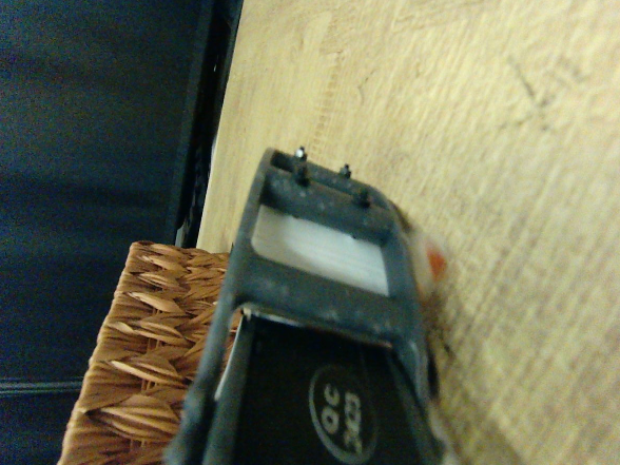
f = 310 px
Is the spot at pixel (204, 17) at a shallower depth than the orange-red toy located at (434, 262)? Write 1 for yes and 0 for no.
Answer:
0
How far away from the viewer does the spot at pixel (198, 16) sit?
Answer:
About 0.433 m from the camera.
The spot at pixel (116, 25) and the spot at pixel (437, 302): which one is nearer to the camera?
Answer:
The spot at pixel (437, 302) is the nearer one.
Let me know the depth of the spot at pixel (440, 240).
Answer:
That's 0.069 m.
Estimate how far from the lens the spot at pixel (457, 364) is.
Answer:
It's about 0.064 m away.
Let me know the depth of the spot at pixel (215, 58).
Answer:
That's 0.458 m.
